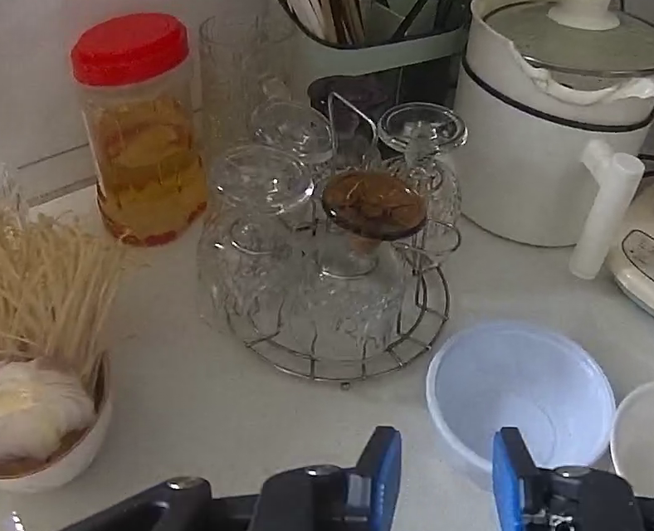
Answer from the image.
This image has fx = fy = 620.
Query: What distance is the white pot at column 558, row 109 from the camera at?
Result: That's 42.9 cm.
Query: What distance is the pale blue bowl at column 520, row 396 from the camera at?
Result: That's 40.7 cm.
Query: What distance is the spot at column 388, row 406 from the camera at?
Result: That's 40.6 cm.
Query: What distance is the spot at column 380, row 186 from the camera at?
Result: That's 35.5 cm.
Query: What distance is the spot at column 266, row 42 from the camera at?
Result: That's 50.0 cm.
